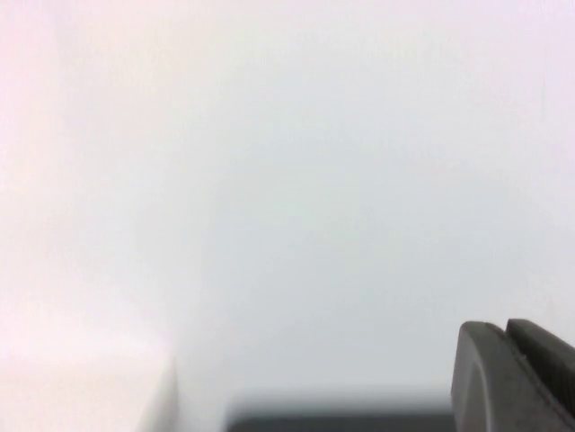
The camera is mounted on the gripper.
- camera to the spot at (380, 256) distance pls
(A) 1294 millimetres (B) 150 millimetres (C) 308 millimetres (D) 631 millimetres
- D
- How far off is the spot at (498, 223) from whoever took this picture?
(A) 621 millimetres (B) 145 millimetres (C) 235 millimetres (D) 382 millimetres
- A
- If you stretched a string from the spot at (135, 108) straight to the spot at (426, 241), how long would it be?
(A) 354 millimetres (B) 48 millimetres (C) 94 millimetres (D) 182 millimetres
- A
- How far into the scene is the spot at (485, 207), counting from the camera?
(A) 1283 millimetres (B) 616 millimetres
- B
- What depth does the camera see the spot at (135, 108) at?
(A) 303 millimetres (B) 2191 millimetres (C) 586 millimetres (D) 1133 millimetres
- C
